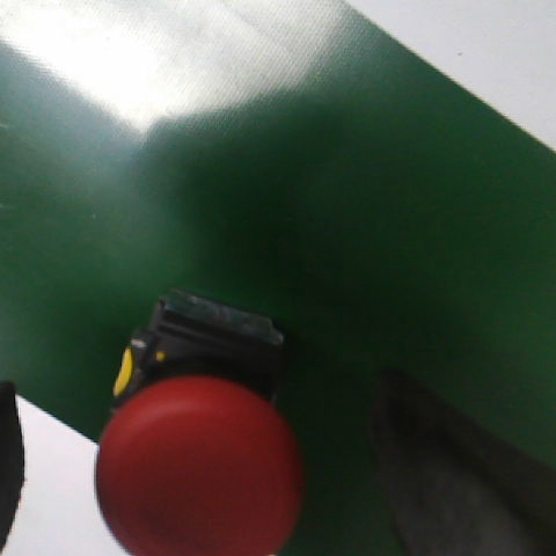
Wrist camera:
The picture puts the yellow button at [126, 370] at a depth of 12.6 cm.
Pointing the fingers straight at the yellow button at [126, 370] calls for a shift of 1.6 cm left and 0.5 cm up.
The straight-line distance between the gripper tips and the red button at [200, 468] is 2.1 cm.
